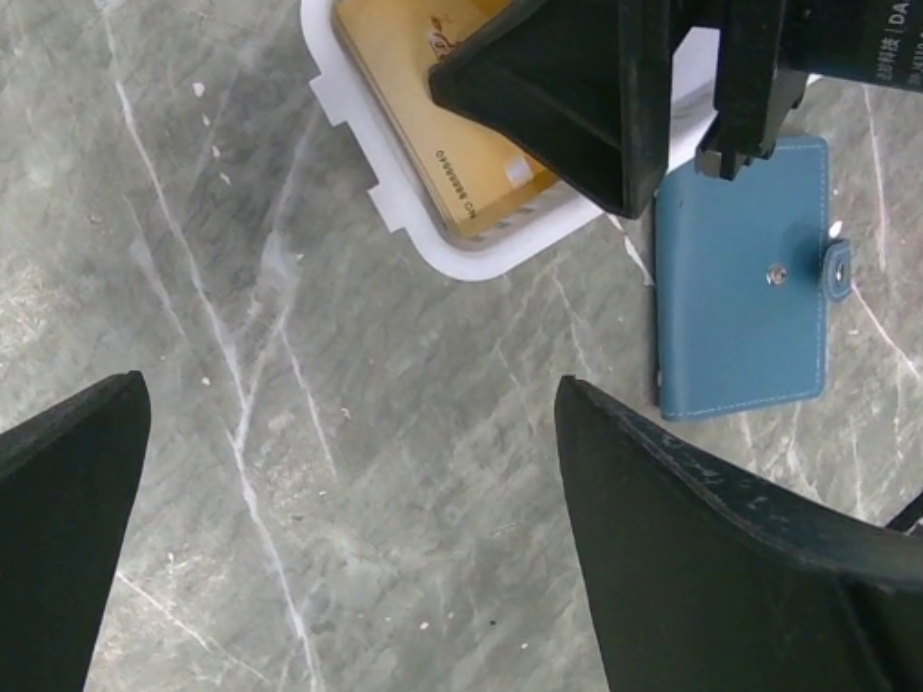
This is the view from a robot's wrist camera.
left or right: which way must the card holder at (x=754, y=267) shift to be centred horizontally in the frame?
Left.
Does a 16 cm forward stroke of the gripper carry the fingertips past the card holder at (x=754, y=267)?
Yep.
